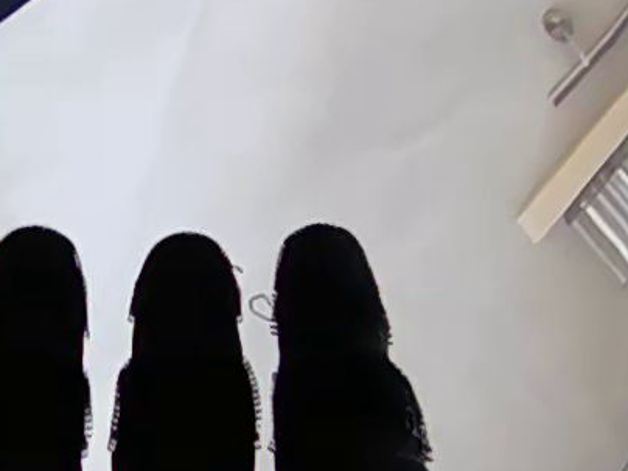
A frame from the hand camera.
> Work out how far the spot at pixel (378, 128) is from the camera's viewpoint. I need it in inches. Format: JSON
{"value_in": 26.4}
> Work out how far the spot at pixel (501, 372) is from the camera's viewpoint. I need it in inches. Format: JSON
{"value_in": 27.6}
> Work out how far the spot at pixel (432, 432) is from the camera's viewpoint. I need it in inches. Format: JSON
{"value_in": 26.0}
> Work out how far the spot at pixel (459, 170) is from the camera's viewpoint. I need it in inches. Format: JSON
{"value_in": 27.6}
